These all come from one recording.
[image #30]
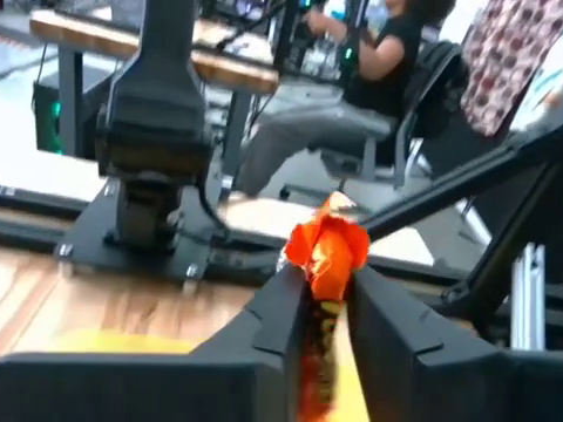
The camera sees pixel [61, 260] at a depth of 0.324 m.
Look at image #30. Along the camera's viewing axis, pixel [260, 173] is 1.972 m out.
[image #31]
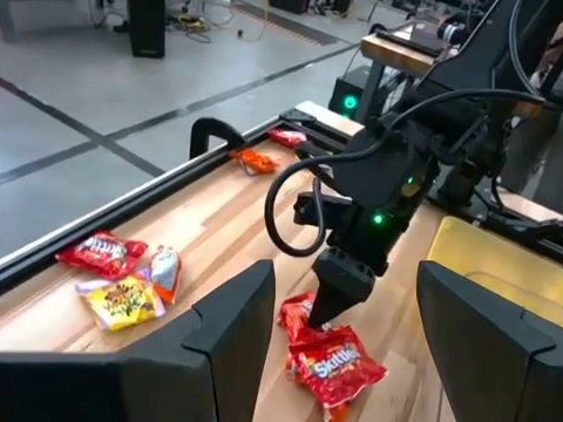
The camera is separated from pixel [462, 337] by 0.077 m.
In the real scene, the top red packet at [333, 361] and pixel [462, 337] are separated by 0.314 m, point to point.
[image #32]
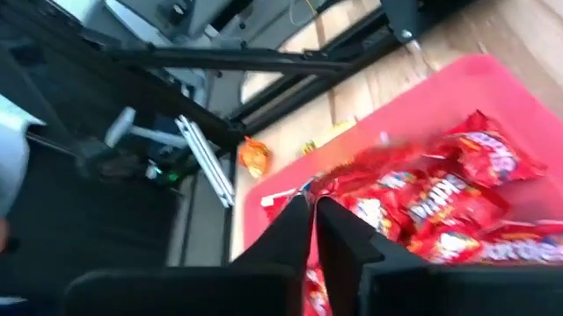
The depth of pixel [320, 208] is 0.093 m.
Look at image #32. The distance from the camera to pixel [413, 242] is 0.209 m.
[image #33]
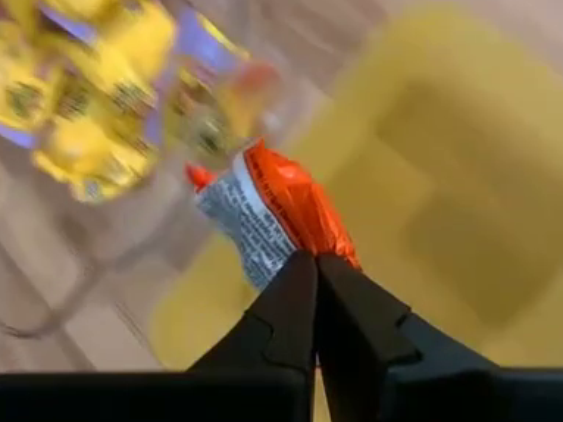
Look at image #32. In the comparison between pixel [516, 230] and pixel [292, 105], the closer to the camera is pixel [516, 230].
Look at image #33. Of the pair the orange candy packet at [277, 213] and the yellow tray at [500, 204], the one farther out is the yellow tray.
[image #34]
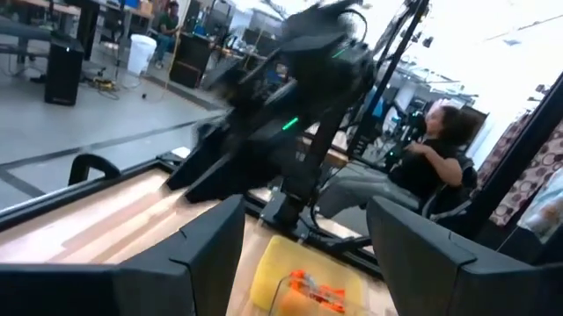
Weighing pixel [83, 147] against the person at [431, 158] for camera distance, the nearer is the person at [431, 158].
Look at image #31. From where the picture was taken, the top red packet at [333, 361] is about 0.367 m away.
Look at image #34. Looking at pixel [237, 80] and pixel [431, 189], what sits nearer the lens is pixel [237, 80].
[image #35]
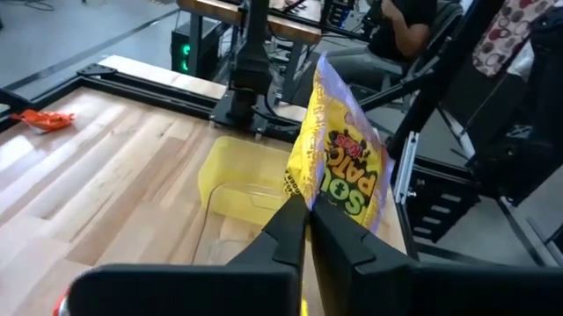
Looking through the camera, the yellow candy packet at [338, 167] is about 0.126 m away.
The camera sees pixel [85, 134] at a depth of 0.530 m.
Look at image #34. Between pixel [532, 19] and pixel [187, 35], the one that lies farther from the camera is pixel [187, 35].
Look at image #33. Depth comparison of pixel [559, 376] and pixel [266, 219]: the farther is pixel [266, 219].
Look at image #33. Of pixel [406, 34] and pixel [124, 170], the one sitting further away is pixel [124, 170].
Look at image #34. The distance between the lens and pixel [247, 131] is 0.297 m.
